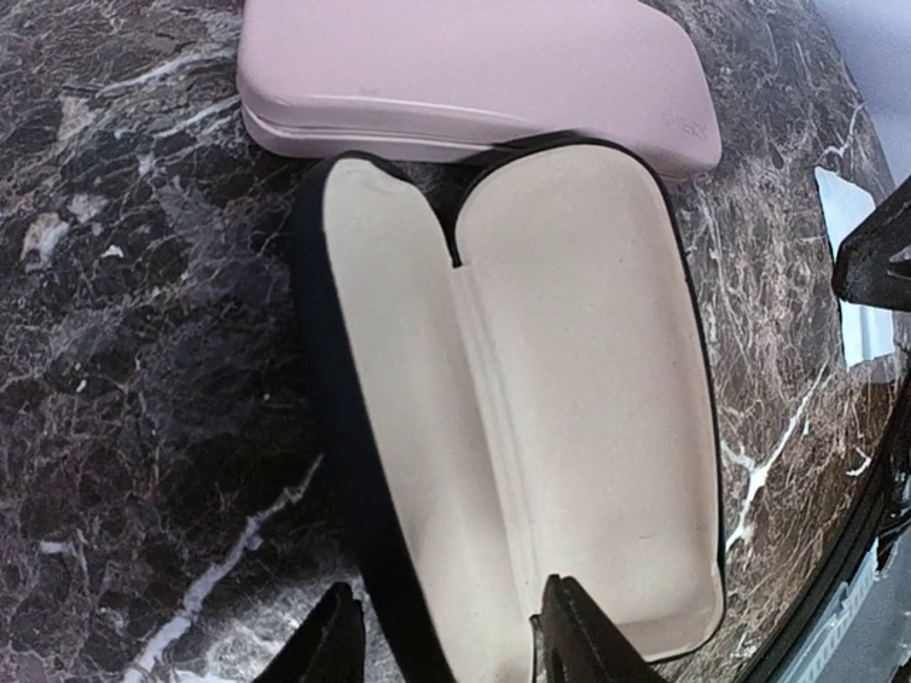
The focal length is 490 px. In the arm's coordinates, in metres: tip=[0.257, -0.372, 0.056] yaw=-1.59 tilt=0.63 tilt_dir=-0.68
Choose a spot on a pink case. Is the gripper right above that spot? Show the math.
Pink case: at (396, 78)
Spot straight below the gripper: (395, 544)
Gap right in the image ~ -0.008 m
Gap up in the image ~ 0.118 m
Image right, in the arm's axes = (cos(yaw), sin(yaw)) = (cos(-1.59), sin(-1.59)) = (-0.019, -1.000)
Image up, in the arm's axes = (-sin(yaw), cos(yaw)) = (1.000, -0.019)
Move = gap right * image right + gap up * image up = -0.008 * (-0.019, -1.000) + 0.118 * (1.000, -0.019) = (0.118, 0.006) m
Goal = tip + move = (0.257, -0.372) + (0.118, 0.006) = (0.375, -0.366) m
Distance to move = sqrt(0.118**2 + 0.006**2) = 0.118 m
Lined up (within 0.02 m)? 0.118 >= 0.02, so no
